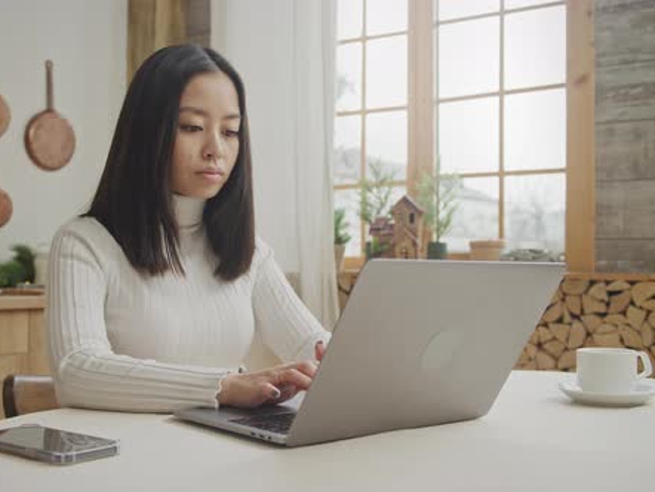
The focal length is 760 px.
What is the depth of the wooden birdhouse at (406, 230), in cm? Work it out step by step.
Endpoints: (406, 195), (410, 258)
Real size ~ 24.4 cm
Apparent size = sqrt((410 - 406)**2 + (258 - 195)**2) = 63 px
Depth = focal length * real size / apparent size = 760 * 24.4 / 63 = 294.3 cm
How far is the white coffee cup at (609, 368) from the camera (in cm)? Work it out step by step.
Endpoints: (575, 370), (652, 370)
Real size ~ 11.5 cm
Apparent size = 652 - 575 = 77 px
Depth = focal length * real size / apparent size = 760 * 11.5 / 77 = 113.5 cm
